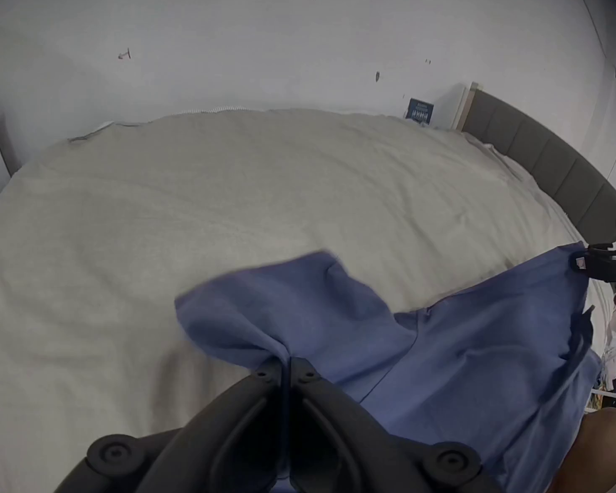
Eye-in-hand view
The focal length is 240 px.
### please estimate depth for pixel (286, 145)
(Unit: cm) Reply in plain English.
Pixel (286, 145) is at a depth of 47.8 cm.

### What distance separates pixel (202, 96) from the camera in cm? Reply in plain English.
In this image, the depth of pixel (202, 96) is roughly 68.0 cm.

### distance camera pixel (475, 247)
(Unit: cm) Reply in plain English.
Measured from the camera, pixel (475, 247) is 34.3 cm away.

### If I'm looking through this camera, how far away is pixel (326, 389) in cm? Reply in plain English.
The camera sees pixel (326, 389) at a depth of 7.6 cm.

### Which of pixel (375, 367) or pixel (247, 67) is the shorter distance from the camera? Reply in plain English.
In this photo, of pixel (375, 367) and pixel (247, 67), the one closer to the camera is pixel (375, 367).

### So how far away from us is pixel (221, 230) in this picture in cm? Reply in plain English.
Pixel (221, 230) lies at roughly 27.2 cm from the camera.

